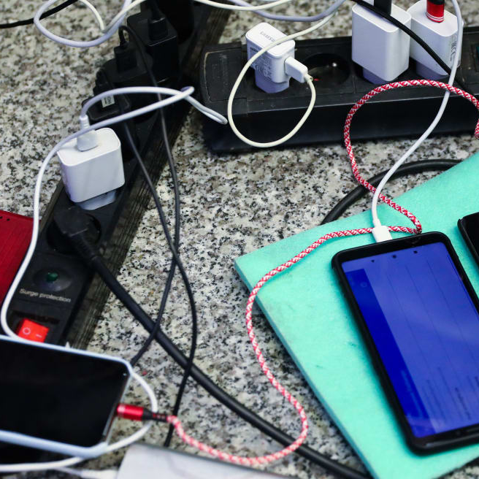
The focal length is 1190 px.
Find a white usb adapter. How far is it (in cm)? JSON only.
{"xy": [92, 167], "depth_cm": 85.5}
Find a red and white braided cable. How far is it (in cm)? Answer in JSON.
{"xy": [263, 361], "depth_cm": 83.8}
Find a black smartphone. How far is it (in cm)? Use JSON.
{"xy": [431, 343], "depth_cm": 82.4}
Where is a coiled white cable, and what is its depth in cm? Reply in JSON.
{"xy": [73, 136], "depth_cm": 83.5}
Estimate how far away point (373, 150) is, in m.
0.964
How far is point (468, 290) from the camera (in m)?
0.849
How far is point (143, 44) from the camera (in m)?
0.941
